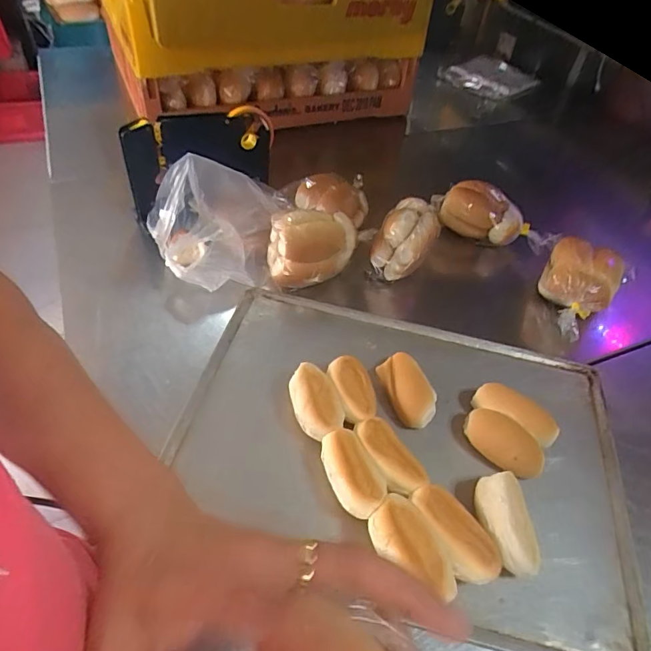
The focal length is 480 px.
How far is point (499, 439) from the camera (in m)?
0.485
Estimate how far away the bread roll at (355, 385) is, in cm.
51.8
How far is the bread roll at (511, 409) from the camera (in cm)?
52.2
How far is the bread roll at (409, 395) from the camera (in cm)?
52.8
